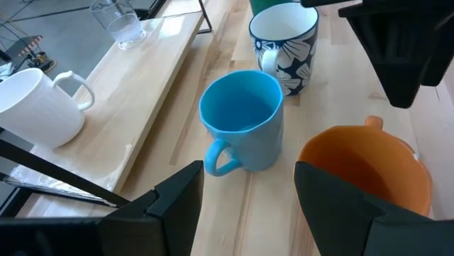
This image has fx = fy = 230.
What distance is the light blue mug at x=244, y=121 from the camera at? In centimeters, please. 31.3 cm
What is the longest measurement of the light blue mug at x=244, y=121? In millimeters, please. 117 mm
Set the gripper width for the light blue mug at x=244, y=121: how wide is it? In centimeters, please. 7.8 cm
